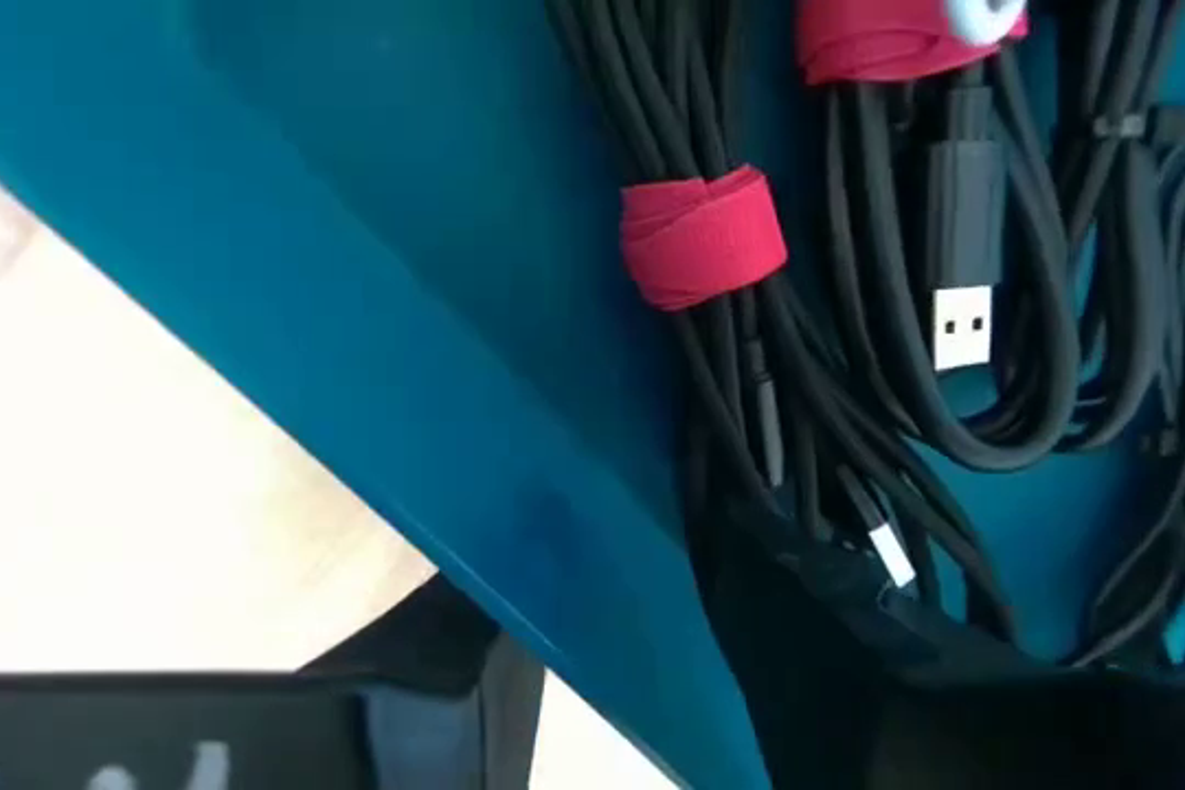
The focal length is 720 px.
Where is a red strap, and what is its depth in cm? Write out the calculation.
Pixel: (703, 240)
Edge pixels: (624, 257), (776, 215)
Size in pixels = √((776 − 624)² + (257 − 215)²) = 158 px
Real size ≈ 2.3 cm
Distance = focal length × real size ÷ size in pixels = 720 × 2.3 ÷ 158 = 10.5 cm
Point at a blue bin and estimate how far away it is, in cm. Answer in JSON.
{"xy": [319, 163], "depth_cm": 11.4}
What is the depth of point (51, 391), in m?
0.117
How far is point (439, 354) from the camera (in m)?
0.109
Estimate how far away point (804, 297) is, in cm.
11.8
